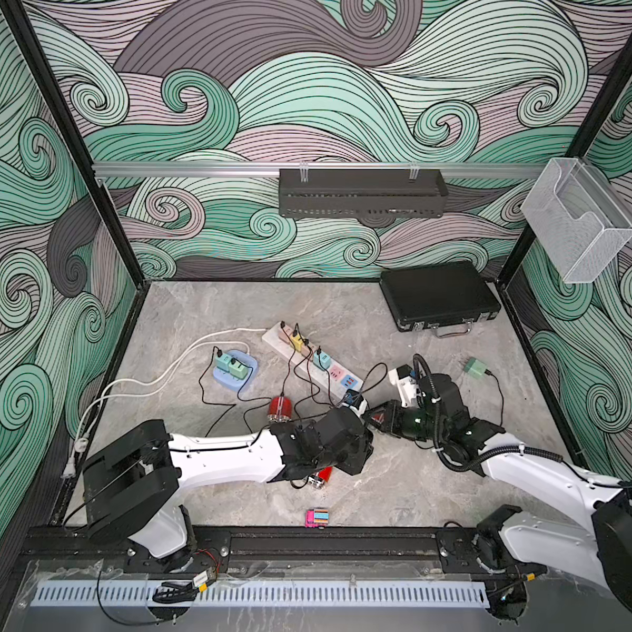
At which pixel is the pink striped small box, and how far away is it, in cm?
(314, 517), 76.5 cm
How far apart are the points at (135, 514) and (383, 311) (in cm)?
88.1
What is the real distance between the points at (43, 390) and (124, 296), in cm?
42.0
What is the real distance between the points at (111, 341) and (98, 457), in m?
0.72
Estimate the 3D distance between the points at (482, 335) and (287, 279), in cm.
61.3
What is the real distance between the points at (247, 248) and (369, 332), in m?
0.45
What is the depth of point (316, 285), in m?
1.23
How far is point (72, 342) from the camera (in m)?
0.93
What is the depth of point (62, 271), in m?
0.90
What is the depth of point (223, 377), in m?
0.97
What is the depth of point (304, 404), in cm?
96.7
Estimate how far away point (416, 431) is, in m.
0.72
